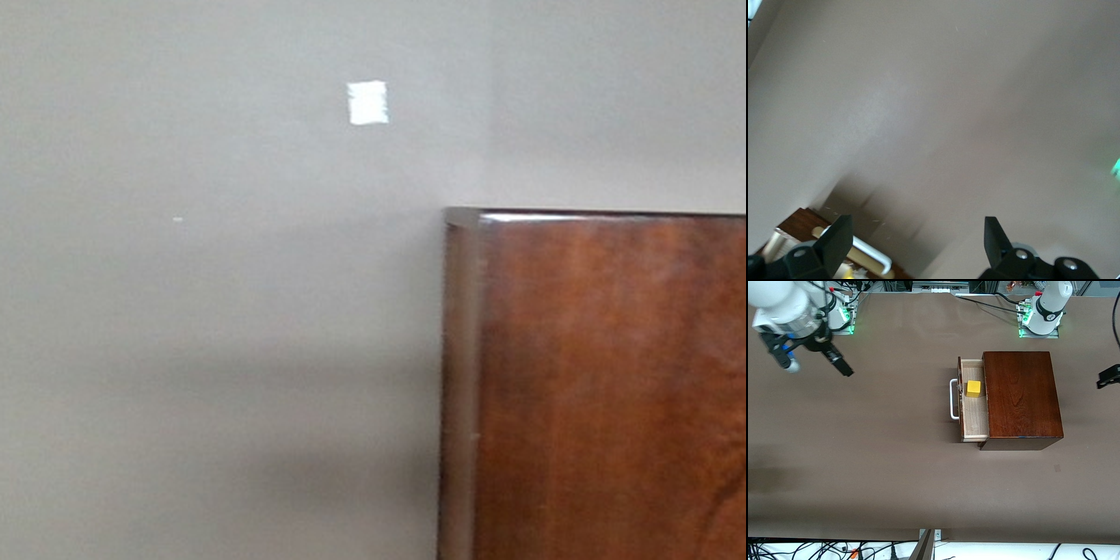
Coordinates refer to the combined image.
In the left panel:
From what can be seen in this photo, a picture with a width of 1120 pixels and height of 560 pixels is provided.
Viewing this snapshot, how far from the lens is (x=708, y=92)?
1.774 feet

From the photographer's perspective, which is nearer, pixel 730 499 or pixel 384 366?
pixel 730 499

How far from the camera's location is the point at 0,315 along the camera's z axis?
0.560 m

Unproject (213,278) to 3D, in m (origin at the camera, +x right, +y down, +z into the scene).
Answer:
(-0.121, -0.001, 0.556)

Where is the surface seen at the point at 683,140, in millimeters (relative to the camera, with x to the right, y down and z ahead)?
(234, -105, 544)

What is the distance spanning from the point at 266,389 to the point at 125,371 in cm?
11.0

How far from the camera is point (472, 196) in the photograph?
1.802ft

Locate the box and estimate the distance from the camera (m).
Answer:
[715, 459], 0.355 m

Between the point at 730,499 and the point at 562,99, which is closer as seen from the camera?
the point at 730,499

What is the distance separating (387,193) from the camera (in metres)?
0.550

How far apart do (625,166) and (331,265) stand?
234 mm

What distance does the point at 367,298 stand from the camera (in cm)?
55.8

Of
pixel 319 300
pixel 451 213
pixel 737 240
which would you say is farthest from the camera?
pixel 319 300

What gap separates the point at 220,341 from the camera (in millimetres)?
561

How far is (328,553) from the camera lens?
0.579 meters

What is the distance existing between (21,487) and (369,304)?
1.042 ft

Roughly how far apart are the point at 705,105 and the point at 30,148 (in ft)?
1.641

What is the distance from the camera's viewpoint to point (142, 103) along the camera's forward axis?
0.544 meters
